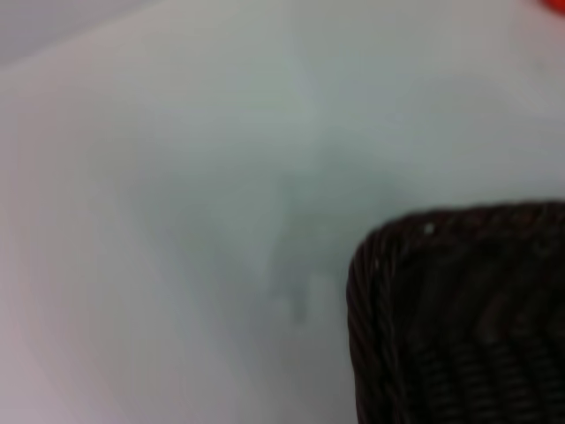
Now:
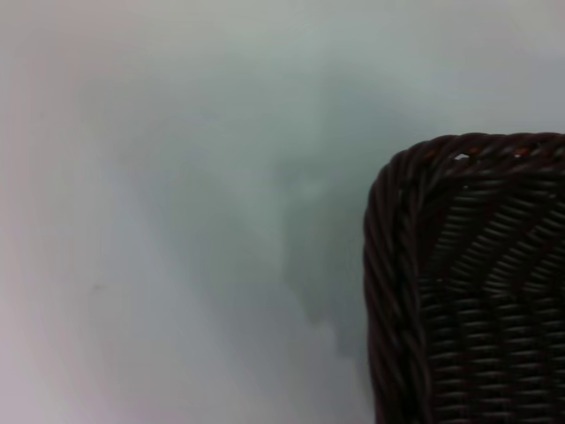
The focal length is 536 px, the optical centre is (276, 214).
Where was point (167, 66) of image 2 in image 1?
[176, 156]
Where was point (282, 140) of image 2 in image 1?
[283, 213]
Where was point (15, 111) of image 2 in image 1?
[45, 208]
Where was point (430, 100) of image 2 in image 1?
[415, 164]
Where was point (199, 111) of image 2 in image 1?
[207, 193]
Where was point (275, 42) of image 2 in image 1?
[271, 125]
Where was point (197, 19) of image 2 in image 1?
[200, 112]
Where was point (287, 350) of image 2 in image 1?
[301, 409]
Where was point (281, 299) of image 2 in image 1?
[292, 361]
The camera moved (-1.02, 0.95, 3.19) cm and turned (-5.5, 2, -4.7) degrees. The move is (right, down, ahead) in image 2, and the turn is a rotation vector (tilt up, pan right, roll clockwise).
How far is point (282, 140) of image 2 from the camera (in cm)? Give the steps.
In image 1: (283, 213)
Lens distortion: small
Without the rotation = (283, 213) rotated by (5.5, -2, 4.7) degrees = (266, 161)
Parallax in y = 161 - 140 = 21 px
Pixels from centre = 161 - 214 = -53 px
Depth = (focal length * move down - pixels from centre * move ahead) / parallax = (536 * 0.95 - (-53) * 3.19) / 21 = (509.2 - (-169.07)) / 21 = 678.27 / 21 = 32.3 cm
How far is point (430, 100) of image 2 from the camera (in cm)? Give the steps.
In image 1: (415, 164)
Lens distortion: small
Without the rotation = (415, 164) rotated by (5.5, -2, 4.7) degrees = (403, 123)
Parallax in x = 403 - 430 = -27 px
Pixels from centre = 403 - 276 = 127 px
Depth = (focal length * move right - pixels from centre * move ahead) / parallax = (536 * (-1.02) - 127 * 3.19) / (-27) = (-546.72 - 405.13) / (-27) = -951.85 / (-27) = 35.3 cm
